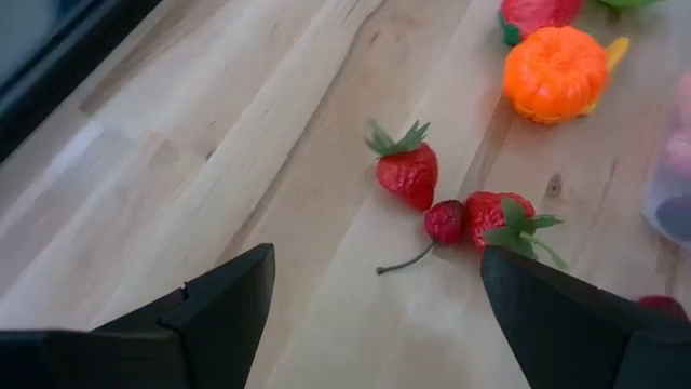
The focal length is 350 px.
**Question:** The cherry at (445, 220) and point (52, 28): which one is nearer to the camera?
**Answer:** The cherry at (445, 220) is closest.

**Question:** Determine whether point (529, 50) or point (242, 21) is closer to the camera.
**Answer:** point (529, 50)

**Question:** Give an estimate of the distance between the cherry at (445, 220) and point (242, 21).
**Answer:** roughly 184 mm

